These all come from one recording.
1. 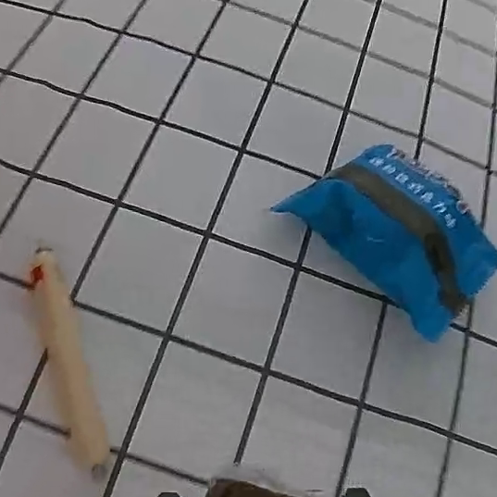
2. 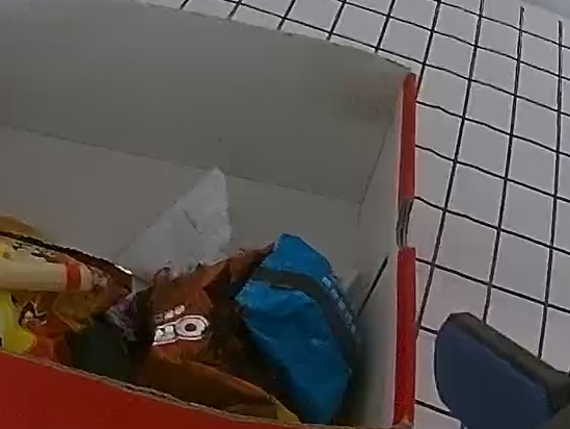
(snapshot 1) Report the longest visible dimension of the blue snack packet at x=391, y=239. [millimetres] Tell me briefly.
Estimated 74 millimetres.

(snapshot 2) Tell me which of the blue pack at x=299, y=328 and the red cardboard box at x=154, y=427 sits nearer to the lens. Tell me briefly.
The red cardboard box is closer to the camera.

